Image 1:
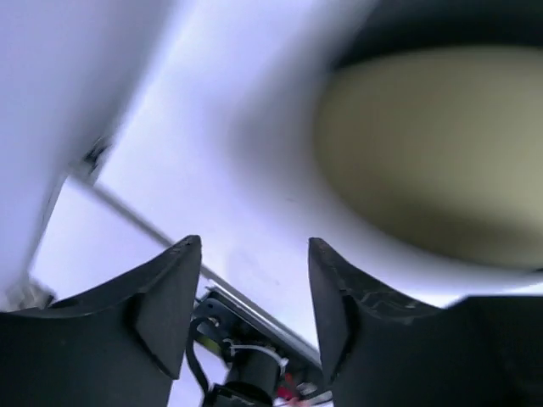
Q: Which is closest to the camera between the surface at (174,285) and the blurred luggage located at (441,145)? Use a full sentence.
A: Between the surface at (174,285) and the blurred luggage located at (441,145), the one closer to the camera is the surface at (174,285).
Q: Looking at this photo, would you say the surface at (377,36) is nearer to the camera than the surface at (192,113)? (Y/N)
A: Y
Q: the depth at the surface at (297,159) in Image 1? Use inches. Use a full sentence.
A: The surface at (297,159) in Image 1 has a depth from the camera of 11.3 in.
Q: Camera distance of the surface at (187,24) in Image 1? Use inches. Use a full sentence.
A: The surface at (187,24) in Image 1 appears at a camera distance of 10.1 in.
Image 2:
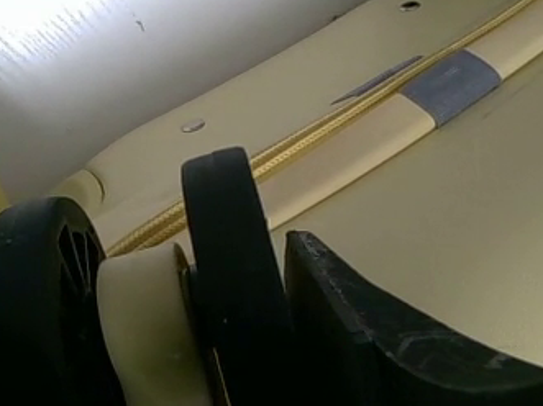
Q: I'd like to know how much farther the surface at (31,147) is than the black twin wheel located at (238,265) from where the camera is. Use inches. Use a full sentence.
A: How much farther the surface at (31,147) is than the black twin wheel located at (238,265) from the camera: 6.6 in.
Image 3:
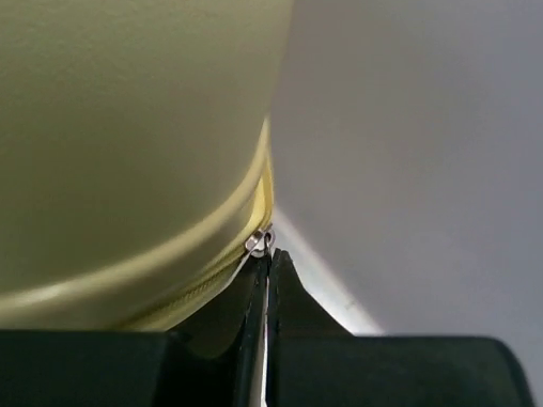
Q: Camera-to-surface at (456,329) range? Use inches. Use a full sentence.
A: The distance between the lens and the surface at (456,329) is 8.7 in.
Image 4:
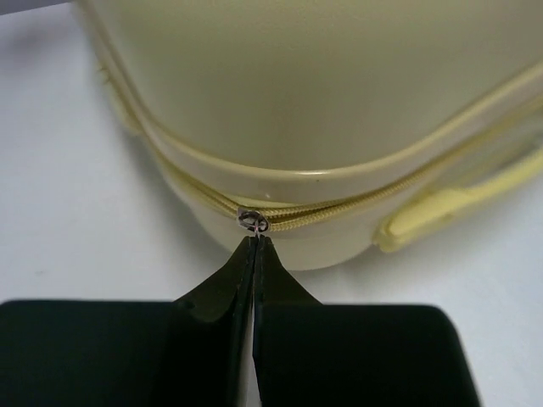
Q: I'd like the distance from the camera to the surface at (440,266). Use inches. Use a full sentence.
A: Measured from the camera, the surface at (440,266) is 9.6 in away.
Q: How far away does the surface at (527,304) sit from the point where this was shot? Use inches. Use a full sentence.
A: The surface at (527,304) lies at roughly 8.9 in from the camera.
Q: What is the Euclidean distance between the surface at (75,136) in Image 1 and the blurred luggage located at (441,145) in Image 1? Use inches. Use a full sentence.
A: The real-world distance between the surface at (75,136) in Image 1 and the blurred luggage located at (441,145) in Image 1 is approximately 13.0 in.
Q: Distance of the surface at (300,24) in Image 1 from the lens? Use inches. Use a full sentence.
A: The camera is separated from the surface at (300,24) in Image 1 by 9.3 in.
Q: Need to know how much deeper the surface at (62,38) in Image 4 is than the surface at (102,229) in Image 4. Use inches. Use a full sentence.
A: The surface at (62,38) in Image 4 is farther from the camera than the surface at (102,229) in Image 4 by 6.4 in.
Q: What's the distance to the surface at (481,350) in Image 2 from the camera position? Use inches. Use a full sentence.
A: Measured from the camera, the surface at (481,350) in Image 2 is 3.3 in away.
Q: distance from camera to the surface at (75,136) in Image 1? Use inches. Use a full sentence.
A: In camera coordinates, the surface at (75,136) in Image 1 has a depth of 13.1 in.
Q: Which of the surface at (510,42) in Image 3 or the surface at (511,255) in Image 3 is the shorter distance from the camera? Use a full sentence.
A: Depth-wise, of the surface at (510,42) in Image 3 and the surface at (511,255) in Image 3, the nearer is the surface at (510,42) in Image 3.
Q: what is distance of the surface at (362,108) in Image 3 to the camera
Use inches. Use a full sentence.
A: From where the picture was taken, the surface at (362,108) in Image 3 is about 8.4 in away.
